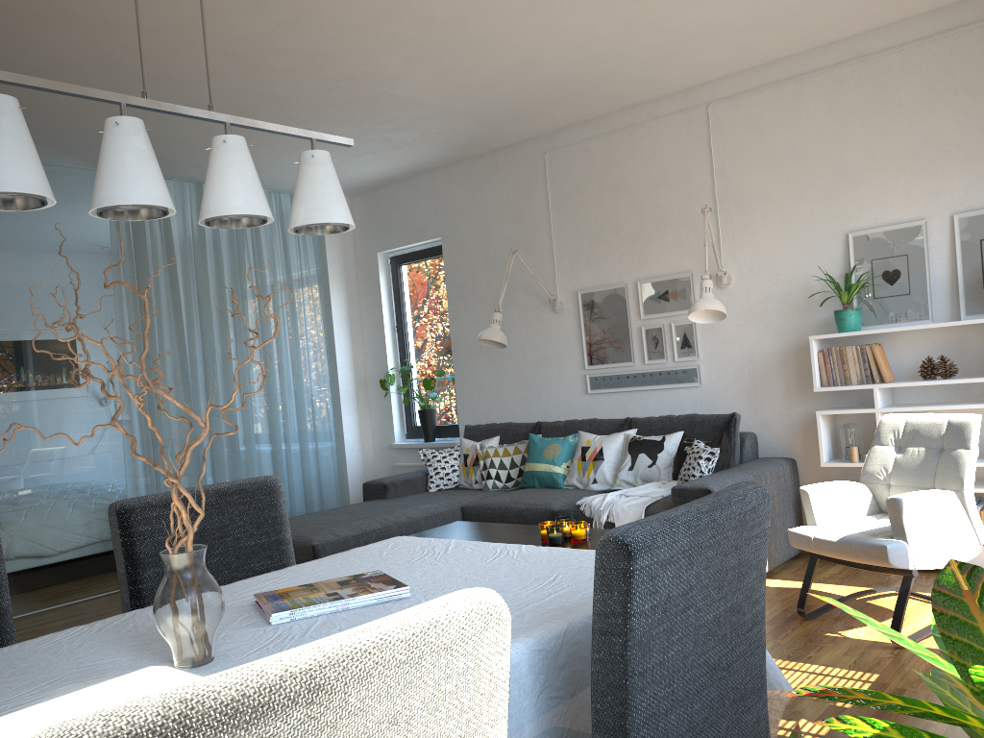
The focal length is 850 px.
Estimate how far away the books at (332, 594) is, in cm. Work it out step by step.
Edge pixels: (262, 612), (403, 582)
Physical span ~ 28.8 cm
Span in the image = sqrt((403 - 262)**2 + (612 - 582)**2) = 144 px
Depth = focal length * physical span / span in the image = 850 * 28.8 / 144 = 170.0 cm
